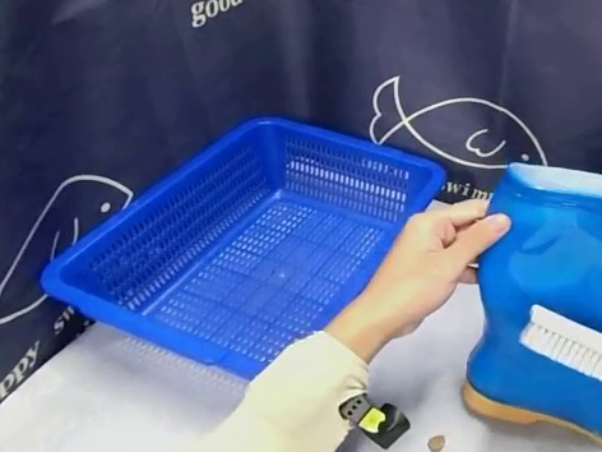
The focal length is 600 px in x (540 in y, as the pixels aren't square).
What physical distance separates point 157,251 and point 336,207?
219 millimetres

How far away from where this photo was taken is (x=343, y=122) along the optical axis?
78.1cm

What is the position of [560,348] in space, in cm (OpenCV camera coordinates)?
(17.4, 9.3, 38.2)

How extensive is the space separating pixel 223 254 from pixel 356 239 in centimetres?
15.5

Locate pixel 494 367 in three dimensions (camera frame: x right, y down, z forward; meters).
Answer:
(0.163, 0.135, 0.488)

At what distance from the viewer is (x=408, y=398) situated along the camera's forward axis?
1.842 feet

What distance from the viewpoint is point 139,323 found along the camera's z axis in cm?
54.4

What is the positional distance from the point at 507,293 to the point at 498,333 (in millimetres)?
55

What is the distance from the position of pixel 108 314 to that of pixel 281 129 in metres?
0.33

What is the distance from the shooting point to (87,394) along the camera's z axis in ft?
2.02

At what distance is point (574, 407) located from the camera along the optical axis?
47.5 cm

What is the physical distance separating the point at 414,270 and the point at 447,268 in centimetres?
2.2

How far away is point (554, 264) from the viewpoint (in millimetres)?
403

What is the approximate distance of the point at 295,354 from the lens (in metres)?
0.40

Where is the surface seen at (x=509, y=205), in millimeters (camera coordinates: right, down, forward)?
(142, -16, 395)

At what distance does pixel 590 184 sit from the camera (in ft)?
1.23

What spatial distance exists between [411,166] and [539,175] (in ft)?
1.04

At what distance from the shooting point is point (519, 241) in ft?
1.32
